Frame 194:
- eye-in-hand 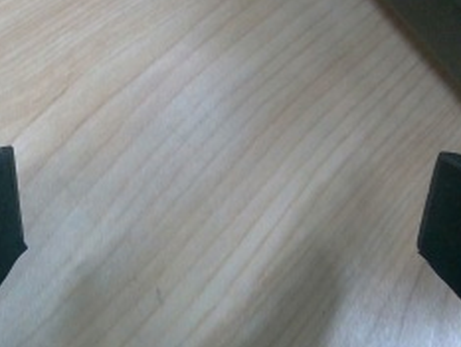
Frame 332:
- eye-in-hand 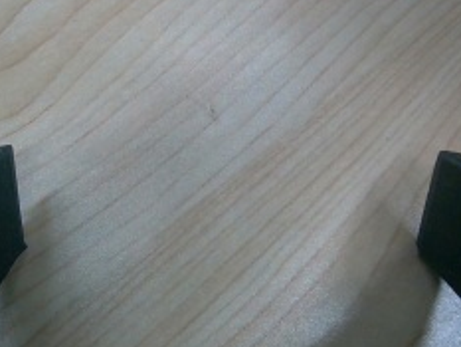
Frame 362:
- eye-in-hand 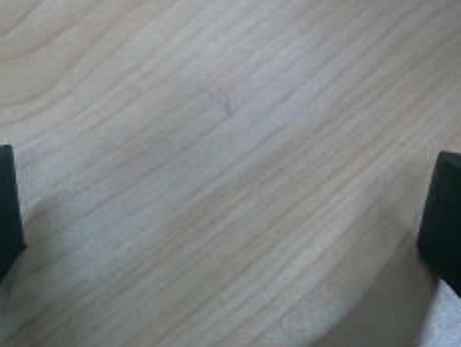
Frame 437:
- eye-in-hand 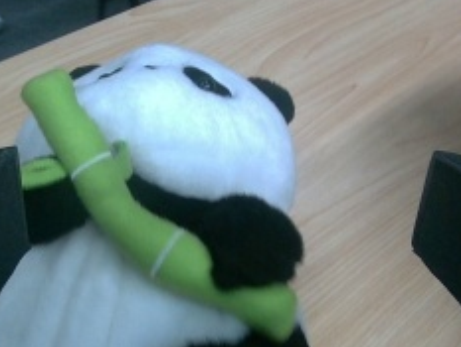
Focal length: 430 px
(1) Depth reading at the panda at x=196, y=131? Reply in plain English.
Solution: Close to 170 mm.
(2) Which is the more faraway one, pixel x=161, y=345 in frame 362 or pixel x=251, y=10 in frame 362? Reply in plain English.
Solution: Probably pixel x=251, y=10 in frame 362.
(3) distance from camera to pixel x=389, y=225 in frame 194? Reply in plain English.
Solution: 134 mm from the camera.
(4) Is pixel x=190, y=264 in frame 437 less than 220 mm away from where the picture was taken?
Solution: Yes.
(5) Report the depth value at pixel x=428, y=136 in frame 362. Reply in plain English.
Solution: It's 116 mm away.
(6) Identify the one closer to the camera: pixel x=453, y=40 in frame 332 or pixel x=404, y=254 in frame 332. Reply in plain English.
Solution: Pixel x=404, y=254 in frame 332, by the look of it.
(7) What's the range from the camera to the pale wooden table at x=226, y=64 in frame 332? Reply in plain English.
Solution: It's roughly 117 mm from the lens.
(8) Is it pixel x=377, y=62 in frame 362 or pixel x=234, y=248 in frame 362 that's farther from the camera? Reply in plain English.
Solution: Pixel x=377, y=62 in frame 362 is deeper.
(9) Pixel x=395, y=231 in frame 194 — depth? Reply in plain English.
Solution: 134 mm from the camera.
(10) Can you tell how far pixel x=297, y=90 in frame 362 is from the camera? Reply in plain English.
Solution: The depth is 117 mm.
